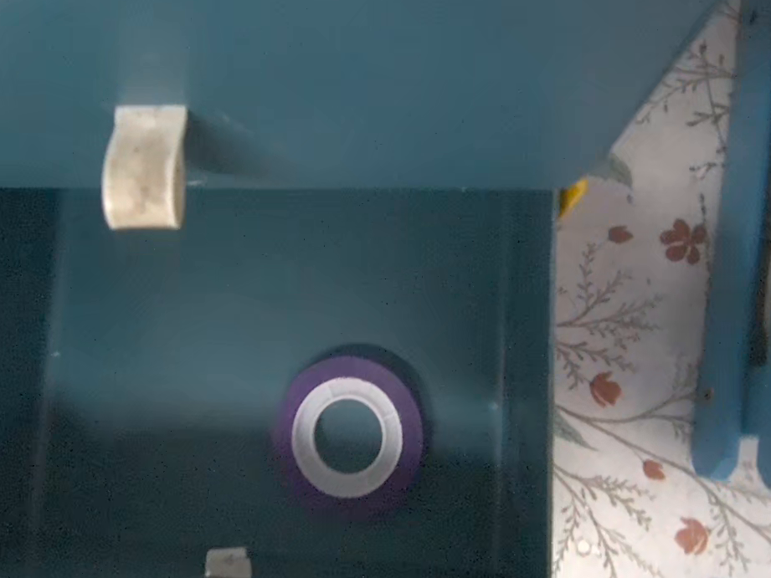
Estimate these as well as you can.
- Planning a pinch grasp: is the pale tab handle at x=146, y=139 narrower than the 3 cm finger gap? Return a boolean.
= True
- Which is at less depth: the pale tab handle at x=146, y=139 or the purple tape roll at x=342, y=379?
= pale tab handle
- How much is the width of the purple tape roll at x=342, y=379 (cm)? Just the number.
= 5.5
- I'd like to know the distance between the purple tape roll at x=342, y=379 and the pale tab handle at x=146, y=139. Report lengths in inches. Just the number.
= 4.5
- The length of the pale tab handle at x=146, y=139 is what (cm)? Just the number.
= 2.3
